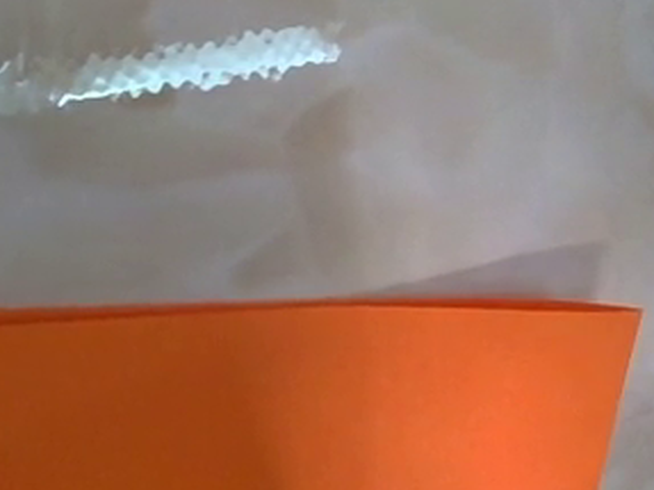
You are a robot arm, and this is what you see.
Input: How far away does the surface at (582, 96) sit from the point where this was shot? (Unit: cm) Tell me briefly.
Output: Relative to the camera, the surface at (582, 96) sits at a depth of 9.9 cm.
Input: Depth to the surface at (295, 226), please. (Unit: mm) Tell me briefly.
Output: The surface at (295, 226) is at a depth of 83 mm.
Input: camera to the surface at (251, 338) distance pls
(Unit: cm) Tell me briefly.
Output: The range from the camera to the surface at (251, 338) is 8.2 cm.
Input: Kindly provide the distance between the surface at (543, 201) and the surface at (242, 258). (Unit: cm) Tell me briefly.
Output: The distance of the surface at (543, 201) from the surface at (242, 258) is about 3.7 cm.
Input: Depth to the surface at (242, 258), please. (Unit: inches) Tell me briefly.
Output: The surface at (242, 258) is at a depth of 3.2 in.
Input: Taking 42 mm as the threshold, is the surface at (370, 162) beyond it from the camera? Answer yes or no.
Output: yes
